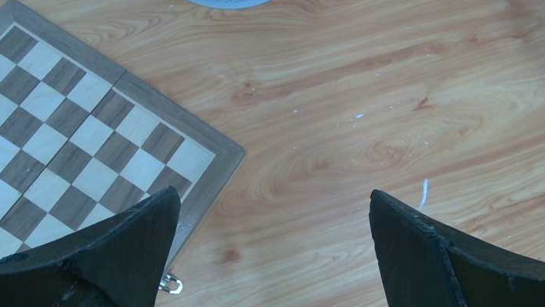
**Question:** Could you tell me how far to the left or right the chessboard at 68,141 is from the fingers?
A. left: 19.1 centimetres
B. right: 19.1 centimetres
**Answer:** A

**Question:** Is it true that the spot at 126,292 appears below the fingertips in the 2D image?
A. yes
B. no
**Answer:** A

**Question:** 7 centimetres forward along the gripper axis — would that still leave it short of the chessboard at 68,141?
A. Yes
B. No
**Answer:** A

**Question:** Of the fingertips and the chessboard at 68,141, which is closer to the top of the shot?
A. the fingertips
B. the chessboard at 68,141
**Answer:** B

